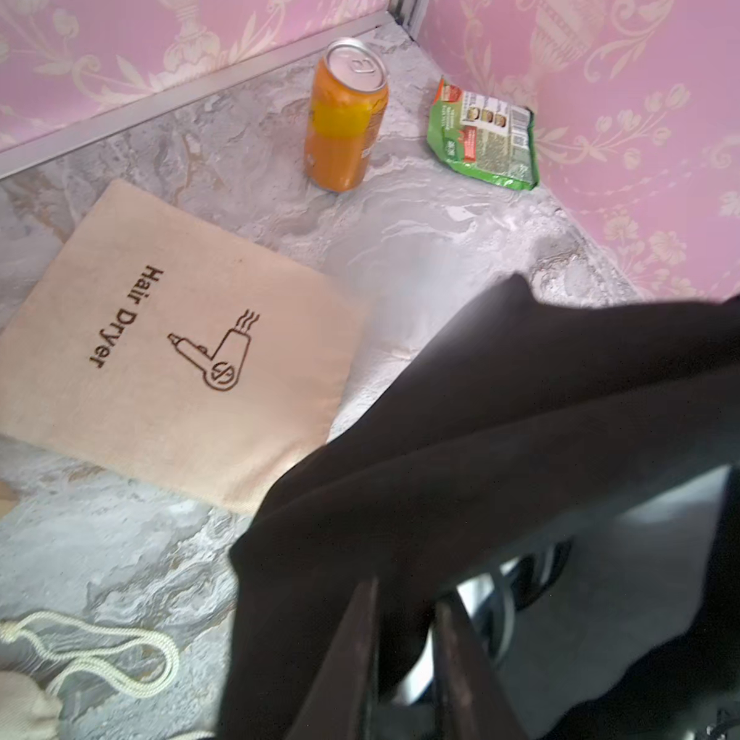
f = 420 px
After rotating the image a quarter turn to the right, would the beige pouch at x=170, y=358 sit below or above the green packet at x=478, y=129?
Above.
If a second camera were placed far out along the first camera's view direction, facing back at it, which object would it see as more distant, the green packet at x=478, y=129 or the beige pouch at x=170, y=358?
The beige pouch.
If two balls were rolled at equal speed straight from the camera, one to the green packet at x=478, y=129 and one to the beige pouch at x=170, y=358, which object would be hit first, the green packet at x=478, y=129 or the beige pouch at x=170, y=358?
The beige pouch.
If you slide a card upward over the picture from the bottom, which of the green packet at x=478, y=129 or the beige pouch at x=170, y=358 disappears later?
The green packet.
If the green packet at x=478, y=129 were turned to face away from the beige pouch at x=170, y=358, which way would it face in the image, left or right?
Right.
If you rotated this photo by 180 degrees, would the beige pouch at x=170, y=358 be the lower of the two, compared with the green packet at x=478, y=129?
No.
